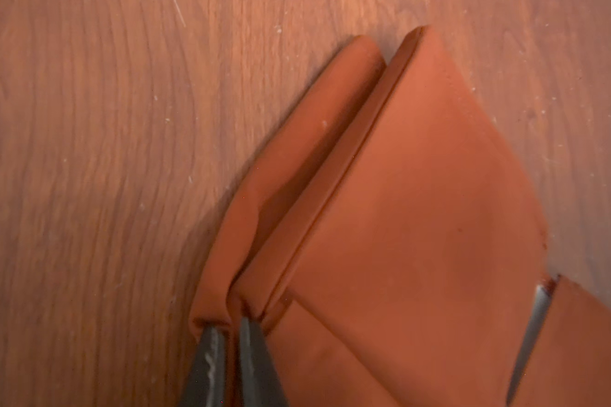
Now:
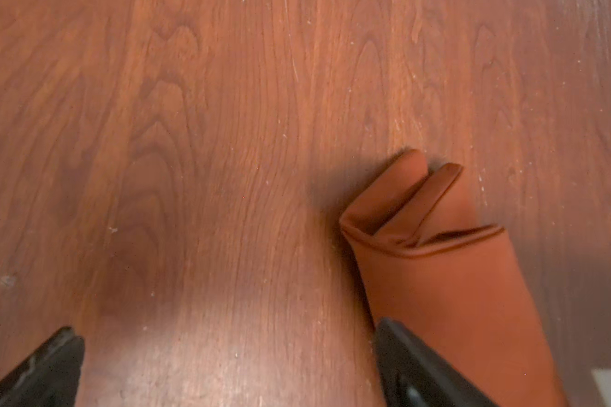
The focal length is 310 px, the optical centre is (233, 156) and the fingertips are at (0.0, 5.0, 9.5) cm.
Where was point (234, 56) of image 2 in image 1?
out of view
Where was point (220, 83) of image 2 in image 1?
[30, 46]
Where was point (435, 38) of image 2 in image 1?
out of view
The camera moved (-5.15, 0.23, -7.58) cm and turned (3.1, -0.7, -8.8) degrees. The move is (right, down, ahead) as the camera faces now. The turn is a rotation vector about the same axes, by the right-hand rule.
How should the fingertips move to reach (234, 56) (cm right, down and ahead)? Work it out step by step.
Match in image 1: out of view, so can't triangulate
Depth ≈ 18.4 cm
Right of the camera ≈ 0.0 cm
Down from the camera ≈ -5.6 cm
From the fingertips = (right, down, depth) - fingertips = (0.0, -5.6, 18.4) - (0.0, 5.0, 9.5) = (0.0, -10.6, 8.9) cm
Between the fingers? no
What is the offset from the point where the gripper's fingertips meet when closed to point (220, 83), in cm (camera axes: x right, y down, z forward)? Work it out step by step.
Match in image 1: (30, 46)
Lens distortion: small
Without the rotation = (30, 46) rotated by (-3.1, 0.7, 8.8) degrees = (57, 37)
Shift in x = 57 - 220 = -163 px
Pixels from centre = 57 - 233 = -176 px
Depth = (focal length * move right - pixels from centre * move ahead) / shift = (310 * (-5.15) - (-176) * (-7.58)) / (-163) = (-1596.5 - 1334.08) / (-163) = -2930.58 / (-163) = 18.0 cm
Right of the camera ≈ -0.7 cm
Down from the camera ≈ -4.0 cm
From the fingertips = (right, down, depth) - fingertips = (-0.7, -4.0, 18.0) - (0.0, 5.0, 9.5) = (-0.7, -9.0, 8.5) cm
Between the fingers? no
